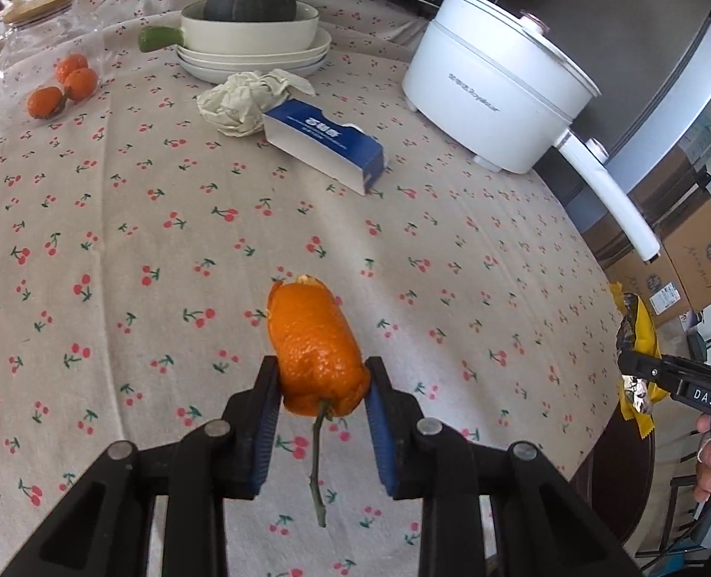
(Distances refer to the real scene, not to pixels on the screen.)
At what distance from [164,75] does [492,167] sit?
39.1cm

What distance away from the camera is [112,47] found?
224 mm

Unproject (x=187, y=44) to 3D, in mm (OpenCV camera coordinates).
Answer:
(-158, -244, 222)

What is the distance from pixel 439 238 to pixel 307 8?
0.30m

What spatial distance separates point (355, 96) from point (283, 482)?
37.3 cm

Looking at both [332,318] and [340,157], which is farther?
[340,157]

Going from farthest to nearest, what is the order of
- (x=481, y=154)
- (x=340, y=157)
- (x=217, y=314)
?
(x=481, y=154), (x=340, y=157), (x=217, y=314)

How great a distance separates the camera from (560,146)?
32.4 cm

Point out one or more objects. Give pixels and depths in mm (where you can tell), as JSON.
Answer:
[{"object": "glass jar", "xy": [43, 52]}, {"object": "orange peel", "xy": [315, 345], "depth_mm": 102}, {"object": "blue-and-white carton", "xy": [326, 142], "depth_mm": 219}, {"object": "crumpled paper wad", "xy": [242, 101], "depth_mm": 206}, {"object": "white electric pot", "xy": [494, 95], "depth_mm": 276}, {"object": "cherry-print tablecloth", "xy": [125, 247], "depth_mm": 161}]

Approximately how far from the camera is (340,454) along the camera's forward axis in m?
0.16

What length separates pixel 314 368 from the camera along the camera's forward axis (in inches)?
3.87

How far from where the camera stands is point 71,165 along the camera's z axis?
165 mm

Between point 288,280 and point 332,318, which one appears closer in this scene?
point 332,318

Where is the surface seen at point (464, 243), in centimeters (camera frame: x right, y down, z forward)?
(9.0, -3.7, 25.8)

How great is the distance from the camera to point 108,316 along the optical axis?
5.50 inches

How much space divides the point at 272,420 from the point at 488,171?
374mm

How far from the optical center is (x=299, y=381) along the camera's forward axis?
0.10 m

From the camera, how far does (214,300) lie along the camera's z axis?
0.17 metres
